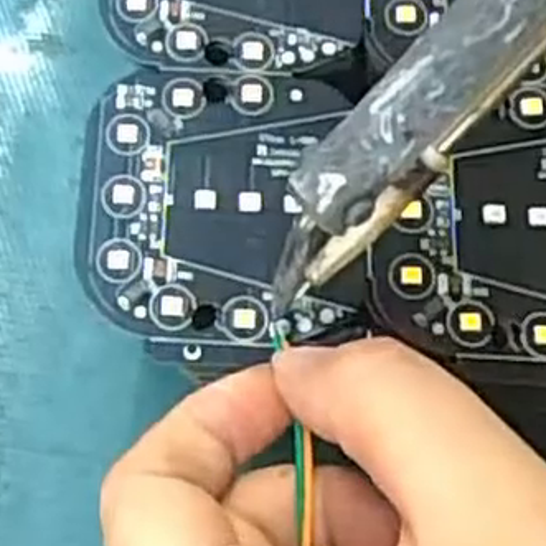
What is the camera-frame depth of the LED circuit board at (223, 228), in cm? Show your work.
Opposite edges: (199, 76), (199, 364)
Real size across the line of sight ≈ 5.5 cm
Size in the image = 364 − 76 = 288 px
Focal length ≈ 1040 px
Depth = focal length × real size / size in the image = 1040 × 5.5 / 288 = 19.9 cm
